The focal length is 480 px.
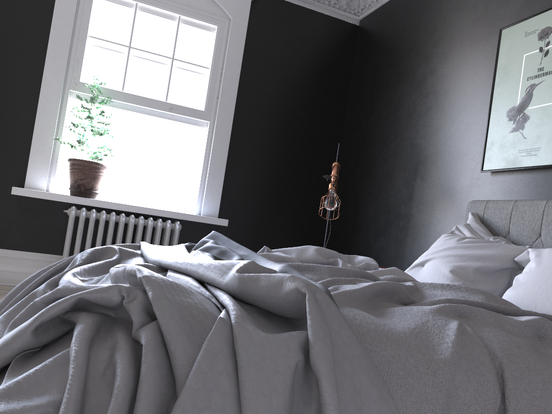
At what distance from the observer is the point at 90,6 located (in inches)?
180

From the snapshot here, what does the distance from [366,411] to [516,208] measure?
8.15 feet

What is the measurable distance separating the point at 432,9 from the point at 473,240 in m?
2.67

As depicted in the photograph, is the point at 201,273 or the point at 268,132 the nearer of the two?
the point at 201,273

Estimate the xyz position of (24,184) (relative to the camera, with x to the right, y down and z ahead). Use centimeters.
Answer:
(-237, -31, 450)

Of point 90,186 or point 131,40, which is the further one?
point 131,40

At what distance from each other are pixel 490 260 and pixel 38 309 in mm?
2234

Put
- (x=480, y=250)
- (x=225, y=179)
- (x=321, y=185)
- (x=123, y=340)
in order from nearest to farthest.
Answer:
(x=123, y=340)
(x=480, y=250)
(x=225, y=179)
(x=321, y=185)

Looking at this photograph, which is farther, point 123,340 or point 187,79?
point 187,79

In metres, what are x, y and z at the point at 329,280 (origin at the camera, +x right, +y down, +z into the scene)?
(0.21, 0.25, 1.90)

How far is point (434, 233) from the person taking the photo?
3951mm

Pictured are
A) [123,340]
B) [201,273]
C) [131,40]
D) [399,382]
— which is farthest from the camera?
[131,40]

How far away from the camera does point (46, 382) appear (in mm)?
873

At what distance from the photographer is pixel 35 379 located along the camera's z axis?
2.86ft

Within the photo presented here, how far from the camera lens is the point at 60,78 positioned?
4.46 metres

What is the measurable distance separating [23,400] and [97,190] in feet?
12.9

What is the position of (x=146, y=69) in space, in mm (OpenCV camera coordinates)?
(-1300, -1477, 4792)

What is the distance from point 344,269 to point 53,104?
11.7 feet

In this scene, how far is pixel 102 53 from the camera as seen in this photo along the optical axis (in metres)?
4.64

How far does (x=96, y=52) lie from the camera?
4.62 metres

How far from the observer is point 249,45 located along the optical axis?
5.26 m

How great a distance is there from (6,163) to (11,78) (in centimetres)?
79

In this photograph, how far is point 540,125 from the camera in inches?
122
